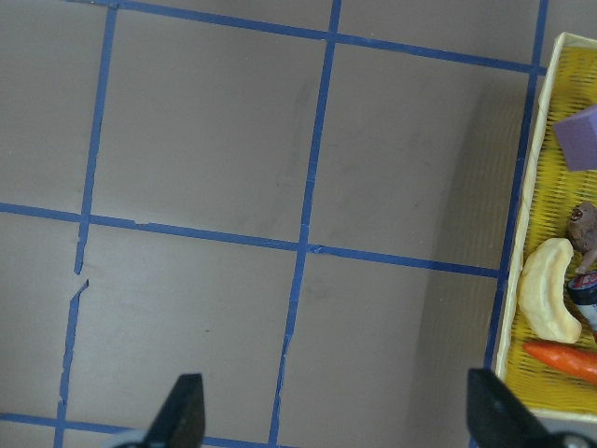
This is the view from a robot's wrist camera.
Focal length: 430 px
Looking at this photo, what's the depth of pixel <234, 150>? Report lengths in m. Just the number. 0.481
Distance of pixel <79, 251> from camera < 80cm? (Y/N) Y
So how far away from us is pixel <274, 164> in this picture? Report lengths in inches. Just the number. 19.0
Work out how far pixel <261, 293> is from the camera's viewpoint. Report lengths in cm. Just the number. 49.0
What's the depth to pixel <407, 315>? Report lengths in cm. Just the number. 49.7
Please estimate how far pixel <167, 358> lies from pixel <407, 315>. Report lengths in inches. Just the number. 10.9
